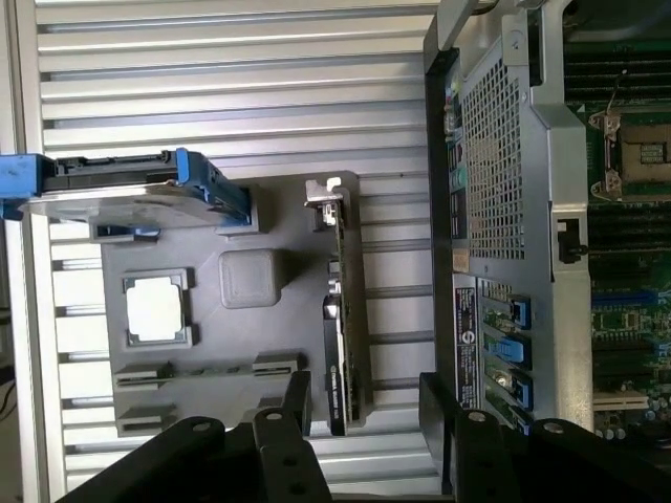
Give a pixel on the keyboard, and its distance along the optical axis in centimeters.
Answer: Not found
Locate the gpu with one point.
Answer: [340, 314]
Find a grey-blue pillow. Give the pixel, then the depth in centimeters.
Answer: No grey-blue pillow visible
